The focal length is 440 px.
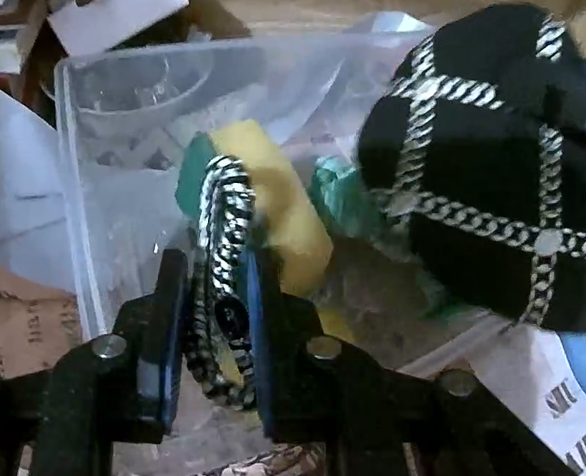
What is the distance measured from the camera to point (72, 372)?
0.072m

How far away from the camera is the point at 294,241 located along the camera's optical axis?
0.141m

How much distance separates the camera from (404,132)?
14.7 centimetres

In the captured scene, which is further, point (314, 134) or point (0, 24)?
point (314, 134)

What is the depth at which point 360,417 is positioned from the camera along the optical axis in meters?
0.071

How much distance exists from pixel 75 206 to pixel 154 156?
0.115m

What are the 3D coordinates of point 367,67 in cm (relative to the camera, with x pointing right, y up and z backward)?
(4.7, 9.9, -24.4)

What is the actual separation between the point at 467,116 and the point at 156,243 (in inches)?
5.71

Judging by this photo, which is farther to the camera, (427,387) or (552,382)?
(552,382)

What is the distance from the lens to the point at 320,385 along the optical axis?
82 mm

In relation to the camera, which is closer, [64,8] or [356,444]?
[356,444]

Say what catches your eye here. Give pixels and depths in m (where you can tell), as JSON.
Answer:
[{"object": "black chain-patterned cloth", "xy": [500, 170]}, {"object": "sponge", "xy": [285, 190], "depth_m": 0.149}, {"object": "clear plastic bin", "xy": [78, 190]}, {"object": "black-and-white braided cord", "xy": [222, 234]}]

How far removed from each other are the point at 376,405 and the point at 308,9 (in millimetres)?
311

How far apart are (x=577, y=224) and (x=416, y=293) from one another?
0.352 feet

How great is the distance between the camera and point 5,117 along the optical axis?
0.520 ft

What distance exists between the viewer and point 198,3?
27.2cm

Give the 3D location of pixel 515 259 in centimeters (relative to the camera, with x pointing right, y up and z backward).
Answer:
(6.4, -0.9, -11.5)

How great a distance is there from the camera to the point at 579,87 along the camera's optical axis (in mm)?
105
